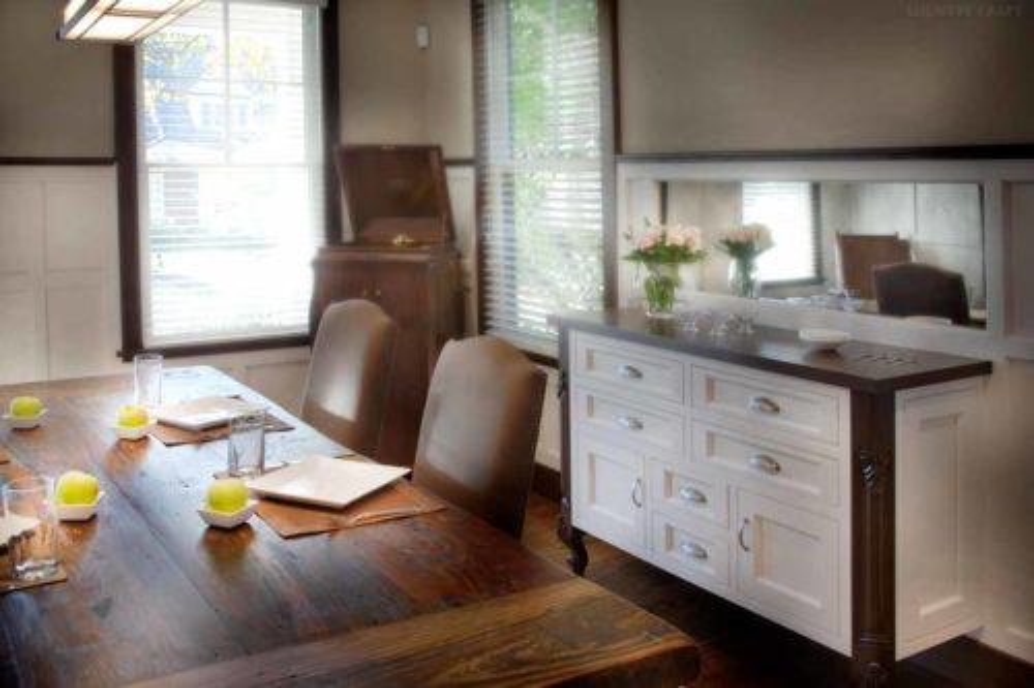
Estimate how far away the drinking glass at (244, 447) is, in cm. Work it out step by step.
Endpoints: (250, 410), (249, 477)
Actual span ≈ 13.6 cm
Span in pixels = √((250 − 249)² + (477 − 410)²) = 67 px
Focal length ≈ 1130 px
Depth = focal length × actual span / span in pixels = 1130 × 13.6 / 67 = 229.4 cm
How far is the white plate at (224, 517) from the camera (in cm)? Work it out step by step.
Endpoints: (197, 513), (256, 506)
Actual span ≈ 10.3 cm
Span in pixels = √((256 − 197)² + (513 − 506)²) = 59 px
Depth = focal length × actual span / span in pixels = 1130 × 10.3 / 59 = 197.3 cm
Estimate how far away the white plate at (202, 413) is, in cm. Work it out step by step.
Endpoints: (156, 421), (261, 404)
Actual span ≈ 27.0 cm
Span in pixels = √((261 − 156)² + (421 − 404)²) = 106 px
Depth = focal length × actual span / span in pixels = 1130 × 27.0 / 106 = 287.8 cm
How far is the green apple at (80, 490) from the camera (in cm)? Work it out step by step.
Endpoints: (55, 489), (100, 489)
Actual span ≈ 8.3 cm
Span in pixels = 100 − 55 = 45 px
Depth = focal length × actual span / span in pixels = 1130 × 8.3 / 45 = 208.4 cm
